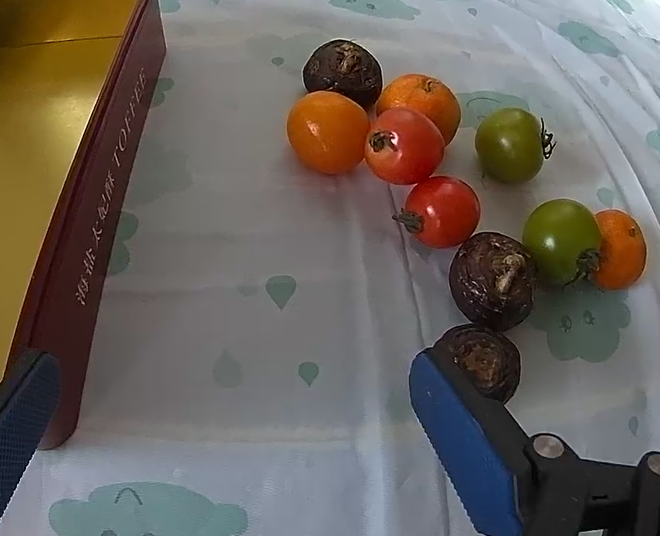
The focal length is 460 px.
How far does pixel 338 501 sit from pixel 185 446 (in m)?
0.056

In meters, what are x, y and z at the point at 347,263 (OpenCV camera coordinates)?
(0.007, -0.002, 0.187)

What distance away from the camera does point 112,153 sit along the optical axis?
0.533 feet

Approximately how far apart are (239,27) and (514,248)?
0.676ft

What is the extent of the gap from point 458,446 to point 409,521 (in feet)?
0.240

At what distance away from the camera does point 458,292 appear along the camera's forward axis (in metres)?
0.174

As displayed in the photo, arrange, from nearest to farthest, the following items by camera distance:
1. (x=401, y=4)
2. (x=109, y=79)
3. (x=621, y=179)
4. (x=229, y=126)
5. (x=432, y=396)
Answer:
(x=432, y=396)
(x=109, y=79)
(x=229, y=126)
(x=621, y=179)
(x=401, y=4)

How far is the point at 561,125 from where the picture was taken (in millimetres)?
250

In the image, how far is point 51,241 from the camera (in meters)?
0.116

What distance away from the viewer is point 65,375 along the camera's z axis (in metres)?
0.128

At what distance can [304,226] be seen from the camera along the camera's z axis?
19.2cm

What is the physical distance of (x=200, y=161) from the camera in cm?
20.0

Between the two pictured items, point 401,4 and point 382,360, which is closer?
point 382,360

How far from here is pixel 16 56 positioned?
215 millimetres

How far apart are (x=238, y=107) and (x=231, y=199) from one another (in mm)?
58

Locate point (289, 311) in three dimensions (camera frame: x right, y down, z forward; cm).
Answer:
(-1.5, 1.7, 17.4)

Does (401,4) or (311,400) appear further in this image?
(401,4)
